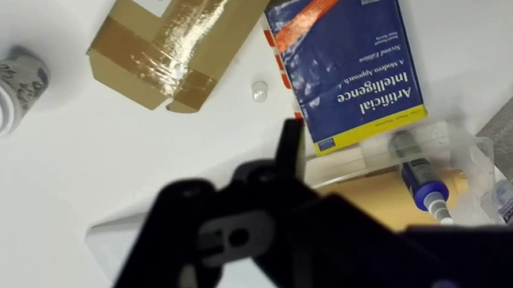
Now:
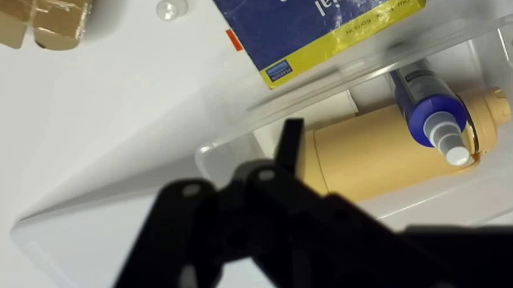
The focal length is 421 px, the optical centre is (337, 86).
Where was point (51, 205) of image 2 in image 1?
[125, 215]
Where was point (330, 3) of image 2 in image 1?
[369, 106]
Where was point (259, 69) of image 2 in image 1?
[314, 141]
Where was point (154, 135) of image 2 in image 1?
[219, 173]
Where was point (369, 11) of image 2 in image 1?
[392, 114]
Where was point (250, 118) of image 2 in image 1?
hidden
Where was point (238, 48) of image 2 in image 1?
hidden
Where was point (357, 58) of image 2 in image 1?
[373, 137]
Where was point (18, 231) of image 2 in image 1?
[98, 234]
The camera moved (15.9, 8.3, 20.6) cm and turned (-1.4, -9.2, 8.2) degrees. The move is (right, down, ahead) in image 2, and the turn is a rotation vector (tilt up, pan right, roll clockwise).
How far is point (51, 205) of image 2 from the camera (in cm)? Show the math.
In image 1: (125, 215)
Lens distortion: small
Without the rotation = (125, 215) rotated by (1.4, 9.2, -8.2) degrees = (223, 219)
Disparity in x = 223 − 51 = 172 px
Pixels from centre = 223 − 337 = -114 px
Depth = (focal length × move right − pixels from centre × move ahead) / disparity = (421 × 15.9 − (-114) × 20.6) / 172 = (6693.9 − (-2348.4)) / 172 = 9042.3 / 172 = 52.6 cm
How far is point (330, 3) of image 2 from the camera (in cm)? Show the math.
In image 1: (369, 106)
Lens distortion: small
Without the rotation = (369, 106) rotated by (1.4, 9.2, -8.2) degrees = (440, 86)
Disparity in x = 440 − 330 = 110 px
Pixels from centre = 440 − 337 = 103 px
Depth = (focal length × move right − pixels from centre × move ahead) / disparity = (421 × 15.9 − 103 × 20.6) / 110 = (6693.9 − 2121.8) / 110 = 4572.1 / 110 = 41.6 cm
